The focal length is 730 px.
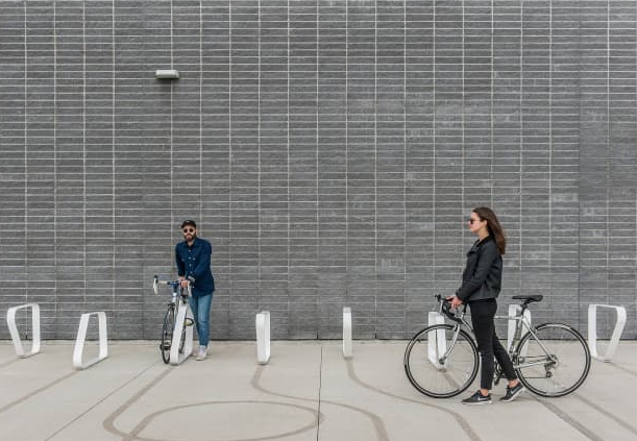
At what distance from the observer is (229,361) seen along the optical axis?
9450mm

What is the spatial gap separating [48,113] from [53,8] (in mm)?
1603

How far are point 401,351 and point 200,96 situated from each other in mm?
4891

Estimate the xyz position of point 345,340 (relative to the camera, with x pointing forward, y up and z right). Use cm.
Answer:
(953, -157, 35)

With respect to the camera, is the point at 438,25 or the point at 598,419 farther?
the point at 438,25

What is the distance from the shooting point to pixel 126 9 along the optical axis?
11.2 meters

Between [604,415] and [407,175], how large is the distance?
17.4 feet

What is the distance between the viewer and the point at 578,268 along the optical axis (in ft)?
36.5

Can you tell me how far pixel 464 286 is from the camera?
710 cm

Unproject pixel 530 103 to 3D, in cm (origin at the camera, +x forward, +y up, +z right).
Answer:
(1118, 179, 324)

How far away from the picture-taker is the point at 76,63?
11222 millimetres

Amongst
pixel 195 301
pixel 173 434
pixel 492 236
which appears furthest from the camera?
pixel 195 301

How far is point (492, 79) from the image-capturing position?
11197 millimetres

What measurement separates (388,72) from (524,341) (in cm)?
524

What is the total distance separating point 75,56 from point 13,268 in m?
3.40

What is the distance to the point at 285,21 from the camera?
36.7 feet

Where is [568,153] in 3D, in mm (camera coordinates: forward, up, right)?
(11158, 1020, 3825)

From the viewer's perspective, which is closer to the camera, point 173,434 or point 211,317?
point 173,434

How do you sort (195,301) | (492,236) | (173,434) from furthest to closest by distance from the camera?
1. (195,301)
2. (492,236)
3. (173,434)

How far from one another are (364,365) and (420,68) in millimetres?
4757

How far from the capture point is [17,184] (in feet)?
36.7

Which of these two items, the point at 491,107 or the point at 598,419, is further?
the point at 491,107

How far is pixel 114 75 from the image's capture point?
1122cm
